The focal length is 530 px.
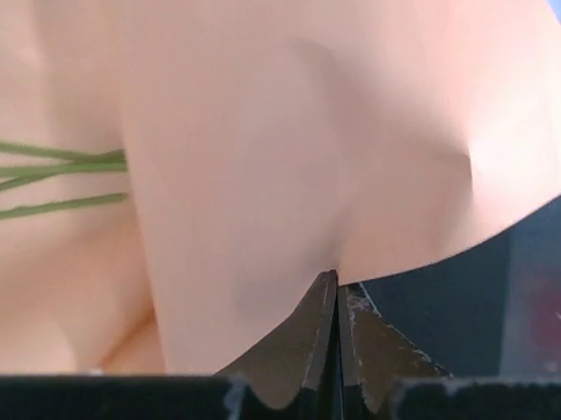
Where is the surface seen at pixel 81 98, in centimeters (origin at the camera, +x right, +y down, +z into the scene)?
(-11.9, -6.7, 33.6)

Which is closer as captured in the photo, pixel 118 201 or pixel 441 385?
pixel 441 385

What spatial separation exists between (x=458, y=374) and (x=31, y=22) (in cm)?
38.9

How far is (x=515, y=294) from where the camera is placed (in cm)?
41.2

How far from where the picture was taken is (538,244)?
1.321 feet

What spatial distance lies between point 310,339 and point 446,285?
33.0 cm

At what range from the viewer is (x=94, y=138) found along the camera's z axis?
0.34 metres

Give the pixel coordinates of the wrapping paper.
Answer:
(310, 92)

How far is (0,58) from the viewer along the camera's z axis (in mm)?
328

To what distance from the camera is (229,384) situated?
0.03 m

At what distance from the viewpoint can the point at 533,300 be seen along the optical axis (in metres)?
0.42

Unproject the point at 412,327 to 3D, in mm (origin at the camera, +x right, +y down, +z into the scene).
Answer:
(103, 91, 402)

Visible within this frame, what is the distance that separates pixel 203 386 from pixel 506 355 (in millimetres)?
452

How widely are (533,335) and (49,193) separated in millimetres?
382

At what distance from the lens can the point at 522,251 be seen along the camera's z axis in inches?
15.84

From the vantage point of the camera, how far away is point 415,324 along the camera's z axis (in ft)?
1.32
